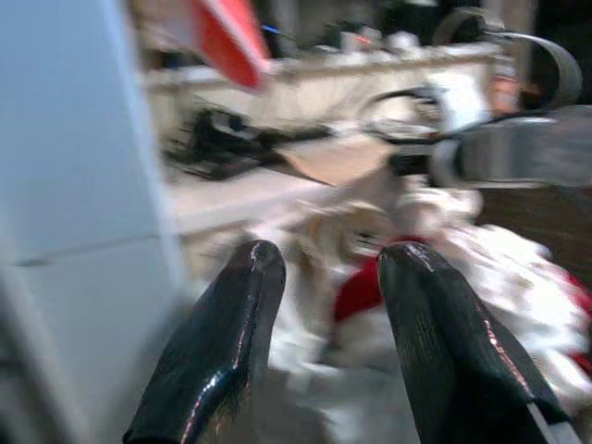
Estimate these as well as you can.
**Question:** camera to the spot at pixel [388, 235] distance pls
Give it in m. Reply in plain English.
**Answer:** Close to 0.367 m.

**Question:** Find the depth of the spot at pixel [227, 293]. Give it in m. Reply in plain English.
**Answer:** Roughly 0.073 m from the viewpoint.

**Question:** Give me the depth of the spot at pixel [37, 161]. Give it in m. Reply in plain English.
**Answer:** Approximately 0.311 m.

